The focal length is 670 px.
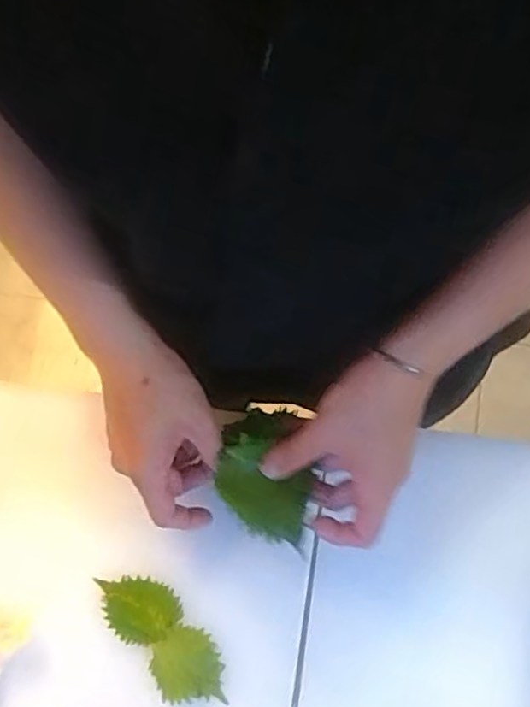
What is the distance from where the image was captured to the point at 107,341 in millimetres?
486

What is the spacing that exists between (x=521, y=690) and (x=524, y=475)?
0.665 ft

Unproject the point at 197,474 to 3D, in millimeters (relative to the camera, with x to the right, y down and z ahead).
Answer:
(-58, 105, 569)

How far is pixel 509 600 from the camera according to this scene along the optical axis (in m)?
0.601

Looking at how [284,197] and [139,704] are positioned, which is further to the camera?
[139,704]

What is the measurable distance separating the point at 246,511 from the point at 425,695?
0.845 ft

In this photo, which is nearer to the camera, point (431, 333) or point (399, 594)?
point (431, 333)

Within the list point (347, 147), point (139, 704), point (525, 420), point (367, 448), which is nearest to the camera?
point (347, 147)

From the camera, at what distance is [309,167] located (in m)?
0.417

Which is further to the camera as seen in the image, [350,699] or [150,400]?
[350,699]

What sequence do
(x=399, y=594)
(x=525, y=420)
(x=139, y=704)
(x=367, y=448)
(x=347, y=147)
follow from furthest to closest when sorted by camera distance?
(x=525, y=420) > (x=399, y=594) > (x=139, y=704) > (x=367, y=448) > (x=347, y=147)

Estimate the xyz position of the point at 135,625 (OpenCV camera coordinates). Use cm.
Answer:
(-11.2, 23.4, 54.7)

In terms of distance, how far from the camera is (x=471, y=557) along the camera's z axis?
0.628 meters

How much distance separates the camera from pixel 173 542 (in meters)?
0.577

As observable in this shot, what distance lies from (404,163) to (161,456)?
0.260 metres

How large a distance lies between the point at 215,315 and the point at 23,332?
141.0cm

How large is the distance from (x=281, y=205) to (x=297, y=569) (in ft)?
1.029

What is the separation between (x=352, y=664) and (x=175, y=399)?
0.309 metres

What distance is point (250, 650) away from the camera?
54.6 centimetres

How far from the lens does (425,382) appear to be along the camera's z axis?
1.514 ft

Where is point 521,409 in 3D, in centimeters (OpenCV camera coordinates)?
(65.1, 14.9, 169.7)

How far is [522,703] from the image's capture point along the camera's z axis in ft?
1.803

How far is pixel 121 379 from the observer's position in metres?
0.492
